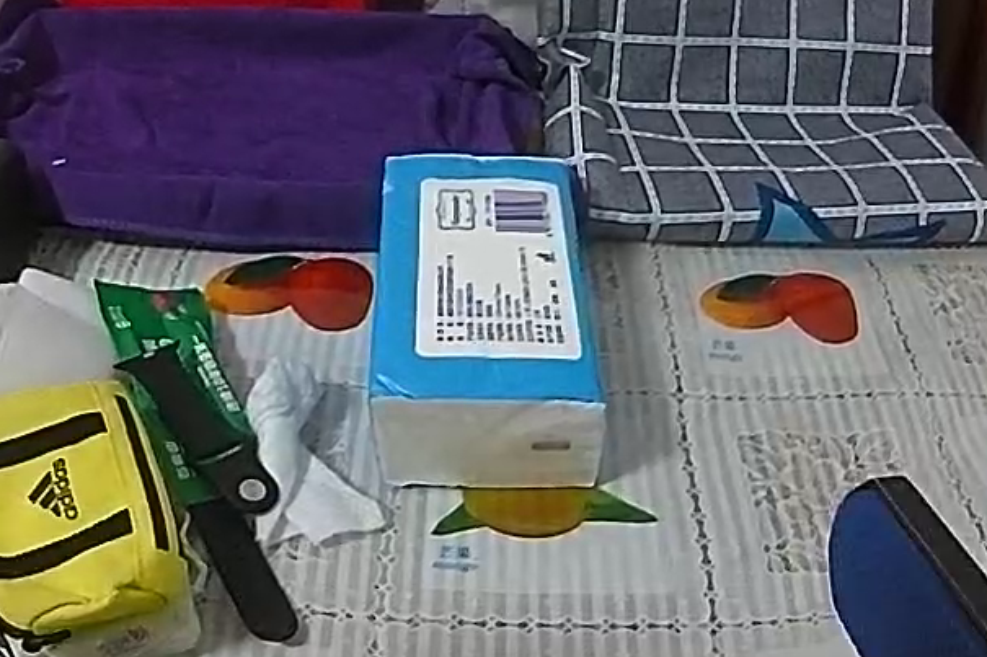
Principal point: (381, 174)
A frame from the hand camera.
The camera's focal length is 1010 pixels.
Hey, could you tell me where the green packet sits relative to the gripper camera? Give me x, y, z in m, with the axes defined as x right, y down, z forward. (-0.093, 0.071, 0.439)
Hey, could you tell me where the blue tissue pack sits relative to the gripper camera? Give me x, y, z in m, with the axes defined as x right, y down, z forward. (0.032, 0.050, 0.393)
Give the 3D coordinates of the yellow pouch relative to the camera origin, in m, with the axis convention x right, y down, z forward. (-0.115, 0.118, 0.325)
